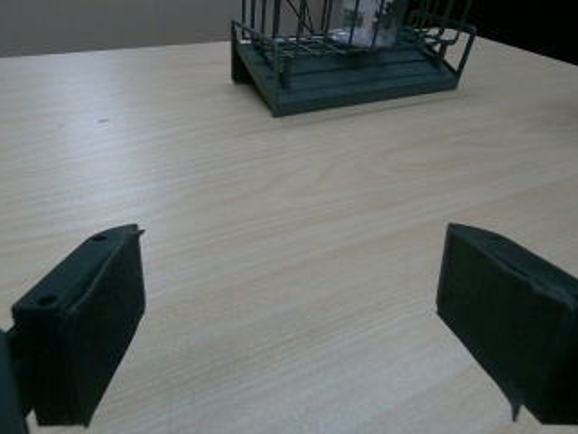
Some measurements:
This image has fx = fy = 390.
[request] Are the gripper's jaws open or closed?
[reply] Open
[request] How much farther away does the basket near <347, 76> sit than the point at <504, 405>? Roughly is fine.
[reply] around 23 centimetres
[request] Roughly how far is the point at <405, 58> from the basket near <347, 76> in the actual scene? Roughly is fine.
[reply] around 9 centimetres
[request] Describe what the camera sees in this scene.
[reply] A light wood-grain table fills most of the view, with two dark gripper fingers at the left and right edges. Towards the back stands a dark green wire rack on a slatted base, with something clear inside it.
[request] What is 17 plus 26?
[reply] 43
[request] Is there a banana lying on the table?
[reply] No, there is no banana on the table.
